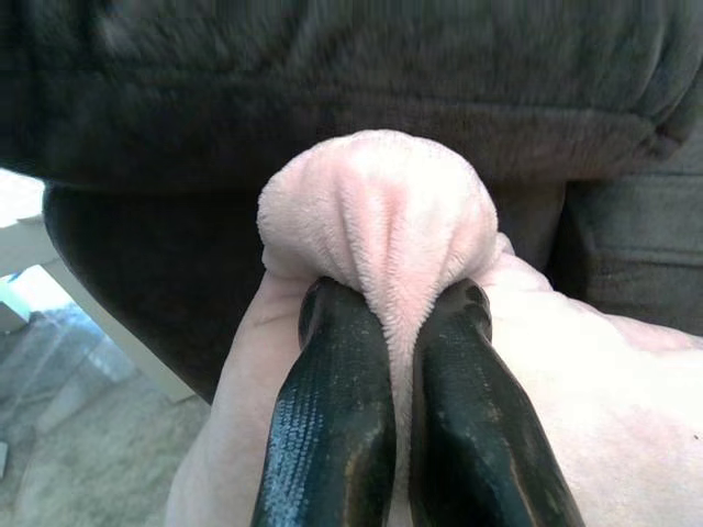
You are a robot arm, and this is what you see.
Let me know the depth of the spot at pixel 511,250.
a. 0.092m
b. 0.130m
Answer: b.
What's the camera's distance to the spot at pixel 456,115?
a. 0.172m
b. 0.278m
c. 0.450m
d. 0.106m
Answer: d.
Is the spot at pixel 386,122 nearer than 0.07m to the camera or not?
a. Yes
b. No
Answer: b.
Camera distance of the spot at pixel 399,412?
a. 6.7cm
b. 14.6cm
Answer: a.
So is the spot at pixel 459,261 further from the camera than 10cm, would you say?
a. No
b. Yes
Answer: a.
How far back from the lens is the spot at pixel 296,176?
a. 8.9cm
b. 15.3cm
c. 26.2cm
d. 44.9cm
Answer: a.
